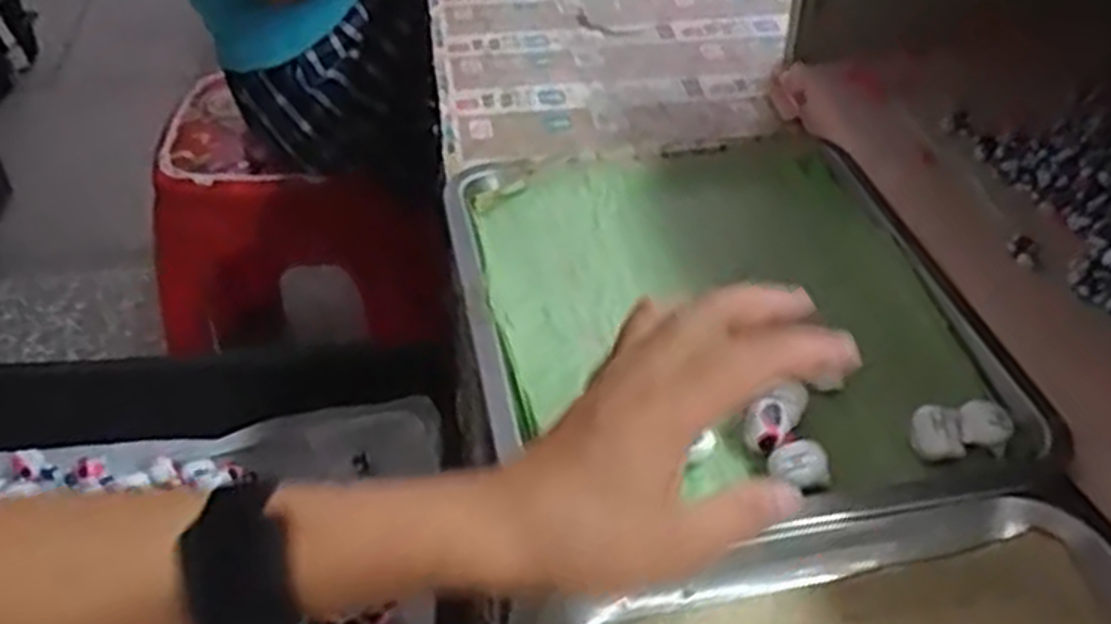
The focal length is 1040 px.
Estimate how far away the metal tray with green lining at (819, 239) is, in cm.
56.7
